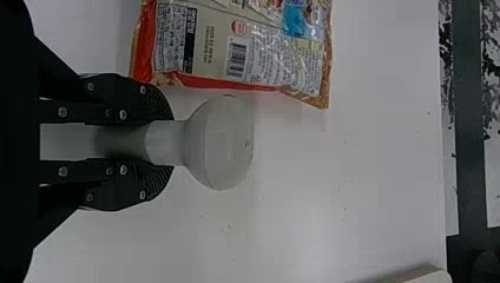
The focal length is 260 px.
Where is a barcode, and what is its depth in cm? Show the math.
Pixel: (236, 57)
Edges: (235, 76), (238, 44)
Apparent span = sqrt((238 - 235)**2 + (76 - 44)**2) = 32 px
Physical span ~ 3.1 cm
Distance = focal length * physical span / apparent span = 260 * 3.1 / 32 = 25.2 cm
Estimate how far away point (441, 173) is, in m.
0.430
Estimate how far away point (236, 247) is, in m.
0.284
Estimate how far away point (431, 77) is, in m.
0.431
